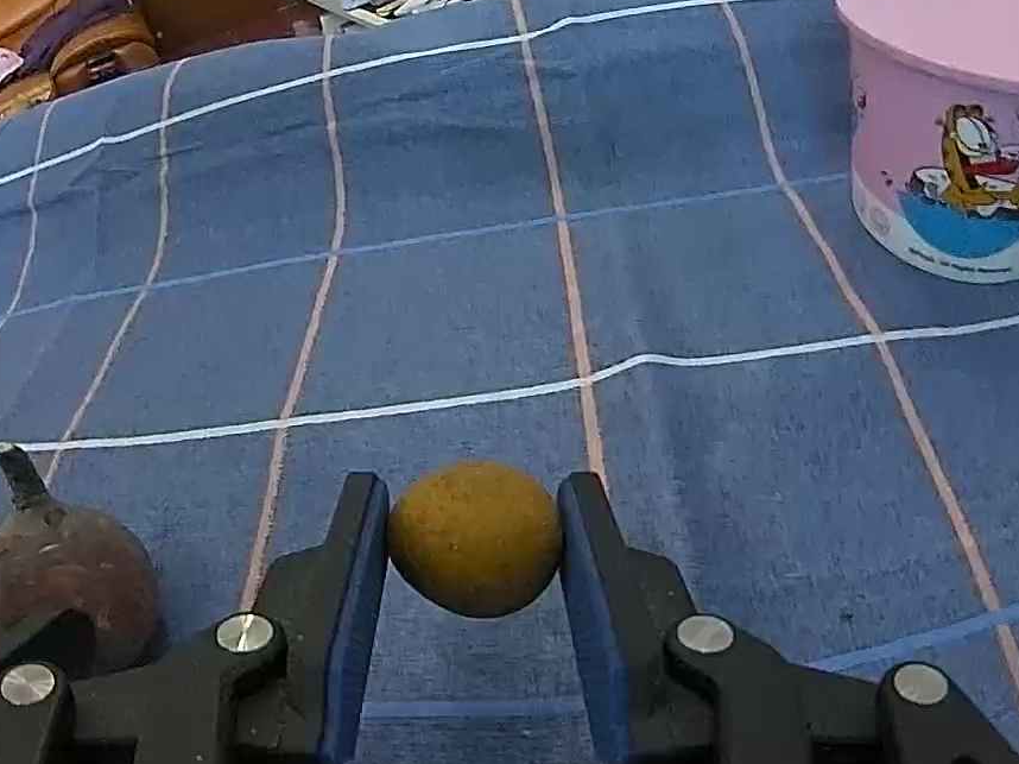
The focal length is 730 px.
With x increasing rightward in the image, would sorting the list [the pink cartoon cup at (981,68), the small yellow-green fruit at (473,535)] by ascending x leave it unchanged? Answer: no
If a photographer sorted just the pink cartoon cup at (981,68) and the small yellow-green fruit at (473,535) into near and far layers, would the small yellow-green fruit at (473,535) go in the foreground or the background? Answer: the foreground
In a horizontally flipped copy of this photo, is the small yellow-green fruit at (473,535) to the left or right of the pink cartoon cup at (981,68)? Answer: right
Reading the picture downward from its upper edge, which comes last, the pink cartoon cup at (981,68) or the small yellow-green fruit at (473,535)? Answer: the small yellow-green fruit
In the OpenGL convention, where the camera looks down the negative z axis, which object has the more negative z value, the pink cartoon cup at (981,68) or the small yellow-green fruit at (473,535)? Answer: the pink cartoon cup
